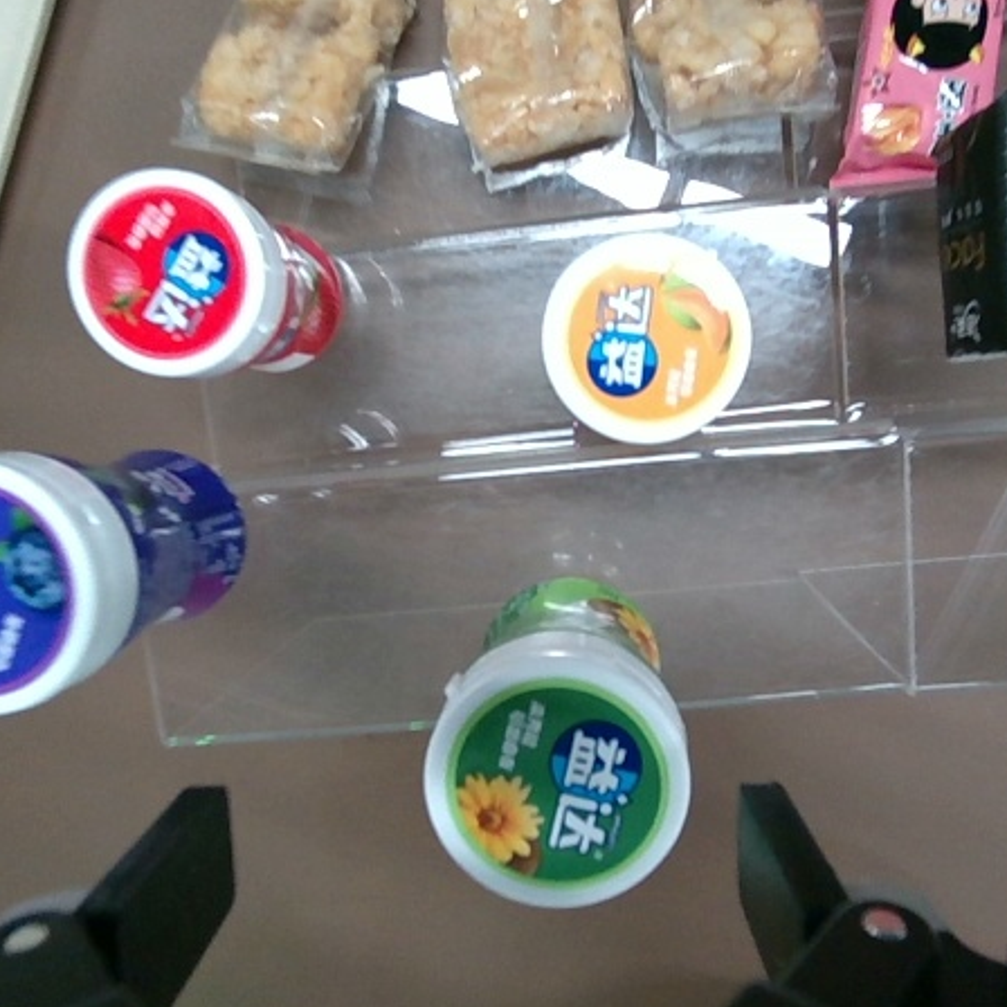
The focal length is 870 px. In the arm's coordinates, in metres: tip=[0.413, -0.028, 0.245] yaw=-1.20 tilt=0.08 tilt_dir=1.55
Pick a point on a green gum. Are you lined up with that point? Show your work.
Green gum: at (558, 774)
Going straight down, the gripper lands at: (506, 750)
Gap right in the picture: about 0.010 m
Gap up in the picture: about -0.006 m
Picture right, in the arm's axes = (cos(yaw), sin(yaw)) = (cos(-1.20), sin(-1.20)) = (0.362, -0.932)
Picture up, in the arm's axes = (-sin(yaw), cos(yaw)) = (0.932, 0.362)
Move = gap right * picture right + gap up * picture up = 0.010 * (0.362, -0.932) + (-0.006) * (0.932, 0.362) = (-0.002, -0.011) m
Target = tip + move = (0.413, -0.028) + (-0.002, -0.011) = (0.411, -0.039) m
Length of the move = sqrt((-0.002)^2 + (-0.011)^2) = 0.011 m
Lined up (within 0.02 m)? 0.011 < 0.02, so yes
